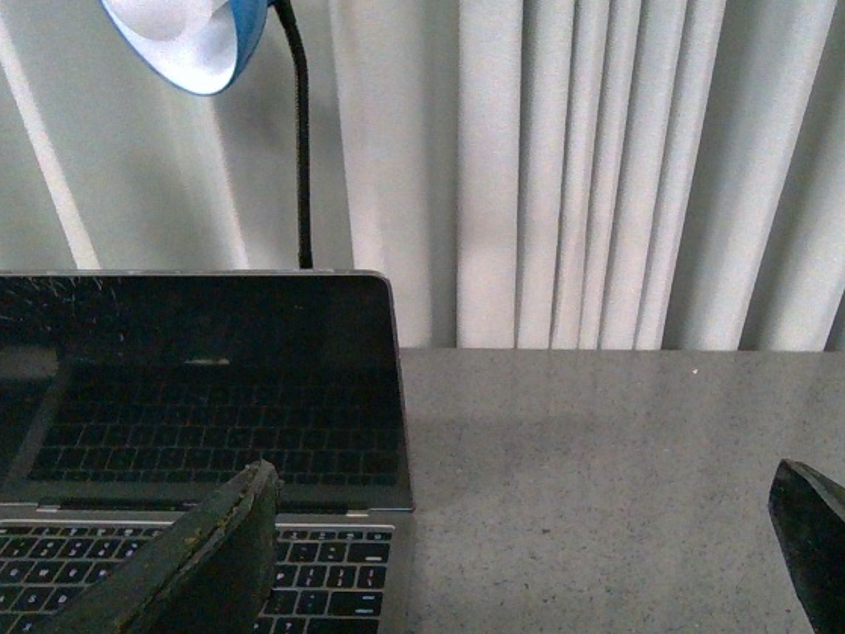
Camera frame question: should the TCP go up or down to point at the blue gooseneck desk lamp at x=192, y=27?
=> up
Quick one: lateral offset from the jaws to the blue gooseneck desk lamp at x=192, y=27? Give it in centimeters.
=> left 17.0 centimetres
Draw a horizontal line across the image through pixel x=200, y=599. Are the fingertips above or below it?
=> above
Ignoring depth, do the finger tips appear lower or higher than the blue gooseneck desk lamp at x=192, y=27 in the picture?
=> lower
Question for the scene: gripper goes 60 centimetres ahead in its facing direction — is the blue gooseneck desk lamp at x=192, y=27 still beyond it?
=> nope
